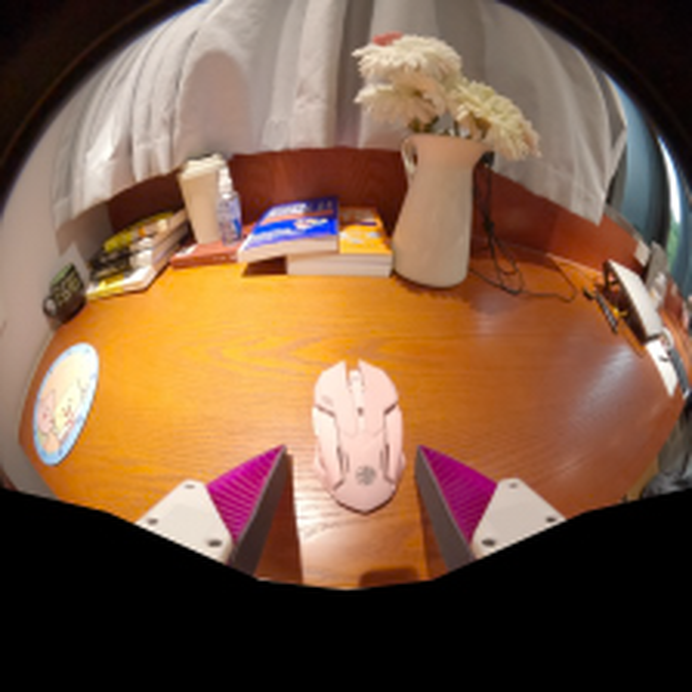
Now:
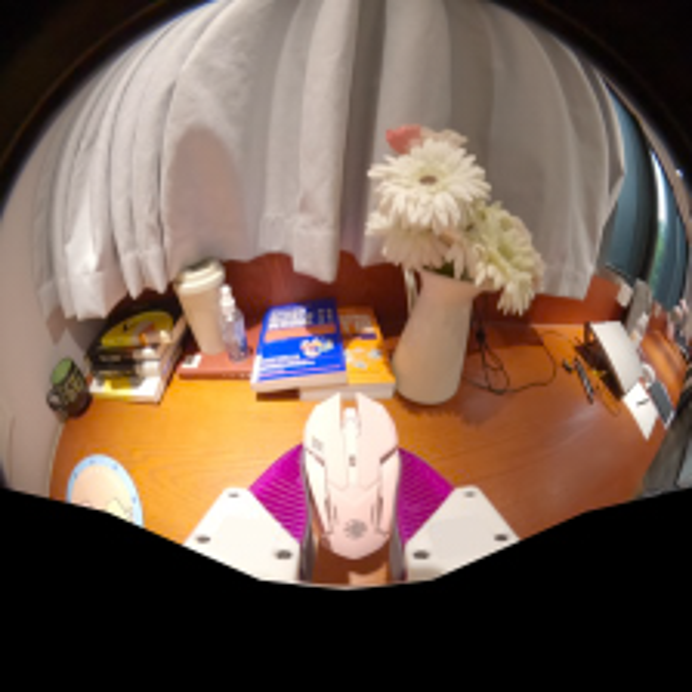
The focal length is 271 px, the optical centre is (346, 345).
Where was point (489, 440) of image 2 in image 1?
[504, 331]
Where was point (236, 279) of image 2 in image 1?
[239, 177]
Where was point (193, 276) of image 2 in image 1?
[196, 163]
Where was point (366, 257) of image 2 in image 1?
[363, 141]
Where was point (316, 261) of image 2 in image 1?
[310, 130]
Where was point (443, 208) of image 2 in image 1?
[413, 58]
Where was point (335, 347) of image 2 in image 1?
[329, 222]
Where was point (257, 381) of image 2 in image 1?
[245, 249]
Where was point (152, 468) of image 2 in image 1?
[123, 344]
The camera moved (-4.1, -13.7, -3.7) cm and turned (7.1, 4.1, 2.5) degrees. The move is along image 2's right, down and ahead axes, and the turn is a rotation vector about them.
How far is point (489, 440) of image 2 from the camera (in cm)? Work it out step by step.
Same point in image 1: (504, 331)
Lens distortion: too large to triangulate
Depth by eye ≈ 36.6 cm
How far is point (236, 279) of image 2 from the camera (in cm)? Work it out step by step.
Same point in image 1: (239, 177)
Lens distortion: too large to triangulate
Depth by eye ≈ 49.2 cm
